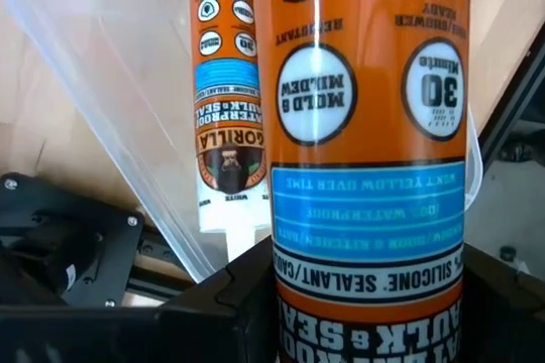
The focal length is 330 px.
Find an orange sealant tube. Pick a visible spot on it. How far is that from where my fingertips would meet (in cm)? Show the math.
Where the fingertips would meet: at (348, 242), depth ≈ 11.0 cm
Orange sealant tube: at (365, 172), depth ≈ 5.9 cm
Forward = object depth - fingertip depth = 5.9 - 11.0 = -5.1 cm
Right of the fingertips ≈ -0.2 cm
Down from the fingertips ≈ -2.1 cm
Distance = sqrt(forward^2 + right^2 + down^2) = sqrt((-5.1)^2 + (-0.2)^2 + (-2.1)^2) = 5.5 cm
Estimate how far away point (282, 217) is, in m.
0.068
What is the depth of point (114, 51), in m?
0.297
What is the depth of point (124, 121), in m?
0.319
